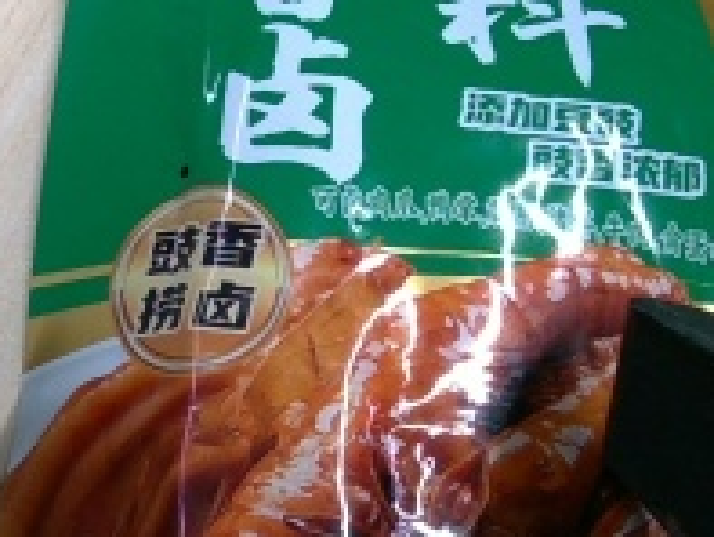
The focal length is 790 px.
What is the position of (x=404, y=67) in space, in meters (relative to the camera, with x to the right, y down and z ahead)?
(0.007, -0.030, 0.122)

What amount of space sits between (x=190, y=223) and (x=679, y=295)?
0.069 m

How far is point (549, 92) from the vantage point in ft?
0.410

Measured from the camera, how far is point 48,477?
9.5 cm

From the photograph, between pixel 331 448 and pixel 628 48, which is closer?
pixel 331 448

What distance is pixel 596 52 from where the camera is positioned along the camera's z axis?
13.0cm

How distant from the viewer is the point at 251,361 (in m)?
0.100

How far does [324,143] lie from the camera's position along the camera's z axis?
0.114 m

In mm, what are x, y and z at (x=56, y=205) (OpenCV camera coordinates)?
(-45, -10, 112)

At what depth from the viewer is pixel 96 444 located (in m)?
0.097

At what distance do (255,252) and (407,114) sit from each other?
3.2cm

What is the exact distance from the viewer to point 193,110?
11.6 centimetres

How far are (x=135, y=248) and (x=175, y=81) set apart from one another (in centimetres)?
2.8

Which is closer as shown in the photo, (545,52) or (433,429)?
(433,429)

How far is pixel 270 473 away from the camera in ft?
0.306

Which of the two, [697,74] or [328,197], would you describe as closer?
[328,197]

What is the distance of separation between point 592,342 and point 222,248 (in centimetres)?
5.1
